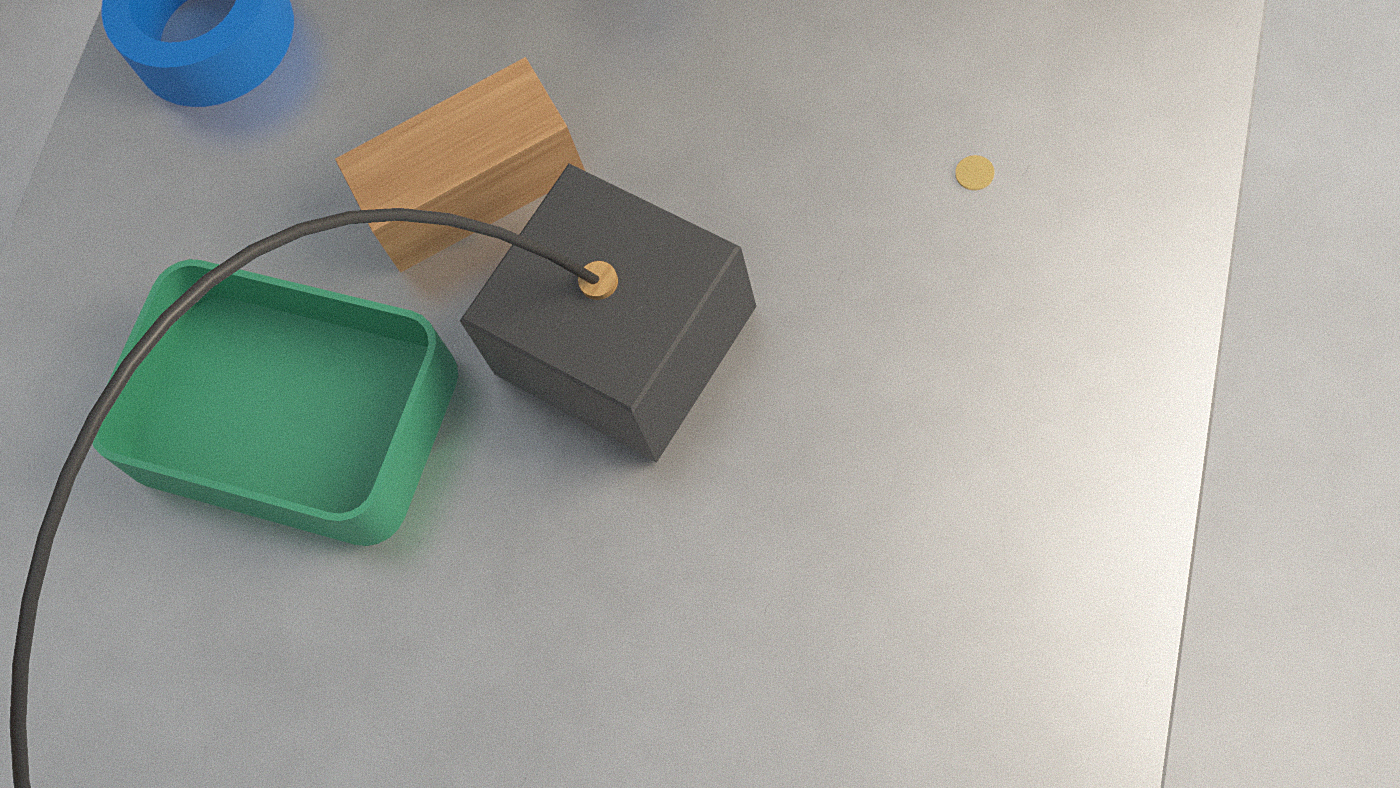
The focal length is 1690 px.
Q1. I want the one farther from the camera, point [1327, 331] or the tray at [283, 403].
A1. point [1327, 331]

Q2. Estimate the distance that separates the coin at [974, 172] and the tray at [283, 403]. (in metres) Just the number.
A2. 0.446

Q3. what depth is point [734, 556] at
(in metres) Just the number.
A3. 0.961

